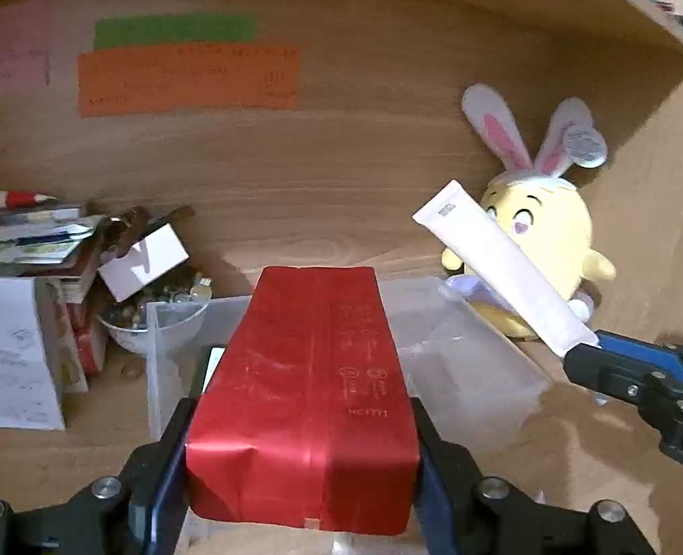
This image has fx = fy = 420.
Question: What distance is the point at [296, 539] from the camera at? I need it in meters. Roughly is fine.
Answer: Roughly 0.22m

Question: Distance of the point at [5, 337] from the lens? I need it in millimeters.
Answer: Roughly 212mm

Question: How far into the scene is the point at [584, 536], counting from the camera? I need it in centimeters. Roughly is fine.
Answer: Roughly 6cm

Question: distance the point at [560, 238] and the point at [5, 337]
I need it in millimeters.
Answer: Roughly 478mm

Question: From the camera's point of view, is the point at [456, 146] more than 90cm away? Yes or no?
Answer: No

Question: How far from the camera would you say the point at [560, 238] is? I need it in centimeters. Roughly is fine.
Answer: Roughly 37cm

